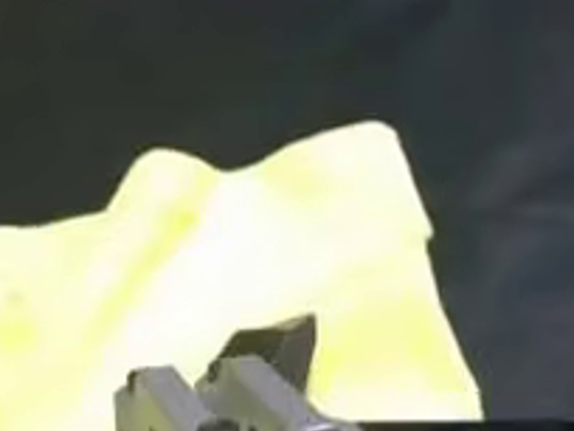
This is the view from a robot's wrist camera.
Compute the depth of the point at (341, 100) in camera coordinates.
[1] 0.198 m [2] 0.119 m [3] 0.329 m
[3] 0.329 m
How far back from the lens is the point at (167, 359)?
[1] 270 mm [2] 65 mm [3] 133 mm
[1] 270 mm
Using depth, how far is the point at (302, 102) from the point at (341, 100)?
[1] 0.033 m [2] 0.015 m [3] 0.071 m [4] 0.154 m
[2] 0.015 m
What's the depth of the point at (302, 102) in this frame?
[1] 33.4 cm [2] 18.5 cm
[1] 33.4 cm
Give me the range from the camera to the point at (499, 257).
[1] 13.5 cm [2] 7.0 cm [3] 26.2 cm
[3] 26.2 cm
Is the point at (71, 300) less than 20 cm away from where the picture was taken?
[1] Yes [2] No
[2] No
